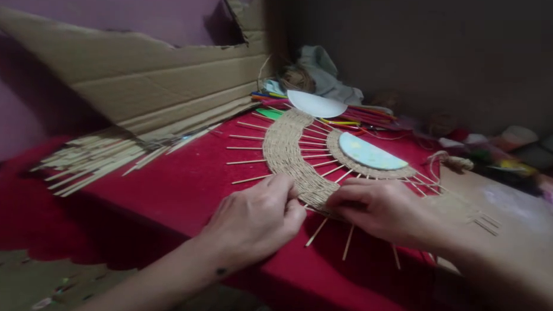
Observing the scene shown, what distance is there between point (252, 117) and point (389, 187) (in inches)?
12.28

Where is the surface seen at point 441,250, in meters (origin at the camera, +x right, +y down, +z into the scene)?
(0.123, 0.094, 0.107)

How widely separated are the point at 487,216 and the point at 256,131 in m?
0.41

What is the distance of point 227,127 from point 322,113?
0.626 ft

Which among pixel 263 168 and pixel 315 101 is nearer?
pixel 263 168

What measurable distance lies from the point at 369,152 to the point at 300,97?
0.736ft

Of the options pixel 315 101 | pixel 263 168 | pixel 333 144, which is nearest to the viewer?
pixel 263 168

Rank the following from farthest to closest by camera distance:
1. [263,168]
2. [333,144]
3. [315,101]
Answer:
1. [315,101]
2. [333,144]
3. [263,168]

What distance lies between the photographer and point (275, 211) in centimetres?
15.1

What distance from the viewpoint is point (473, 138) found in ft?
1.19

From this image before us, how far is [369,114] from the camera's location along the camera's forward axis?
0.41m

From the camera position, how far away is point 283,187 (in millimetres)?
172

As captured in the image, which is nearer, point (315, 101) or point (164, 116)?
point (164, 116)

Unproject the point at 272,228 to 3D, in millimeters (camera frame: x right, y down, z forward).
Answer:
(-4, 77, 146)

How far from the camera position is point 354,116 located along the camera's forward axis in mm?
411

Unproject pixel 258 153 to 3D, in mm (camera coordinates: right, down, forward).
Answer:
(-25, -3, 303)

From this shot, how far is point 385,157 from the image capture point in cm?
28.5

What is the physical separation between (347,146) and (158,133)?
0.27 m

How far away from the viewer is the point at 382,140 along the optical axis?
36.3 cm

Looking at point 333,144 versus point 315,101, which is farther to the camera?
point 315,101

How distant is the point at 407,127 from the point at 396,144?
126 millimetres

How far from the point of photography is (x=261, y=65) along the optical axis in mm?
428

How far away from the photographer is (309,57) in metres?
0.46
